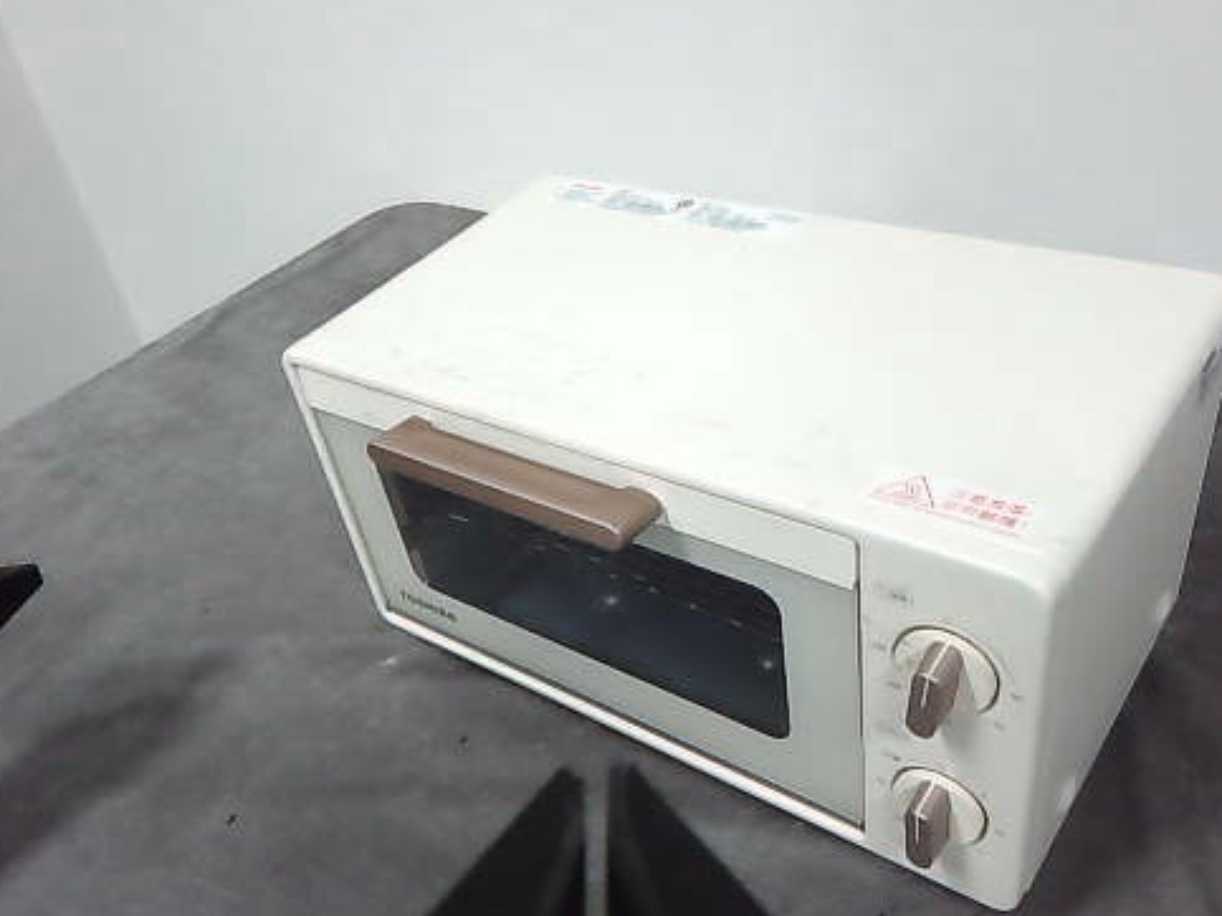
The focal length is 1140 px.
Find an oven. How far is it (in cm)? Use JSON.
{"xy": [772, 509], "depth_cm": 39.7}
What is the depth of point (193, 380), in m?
0.951
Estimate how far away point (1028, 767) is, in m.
0.395
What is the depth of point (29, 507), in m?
0.838
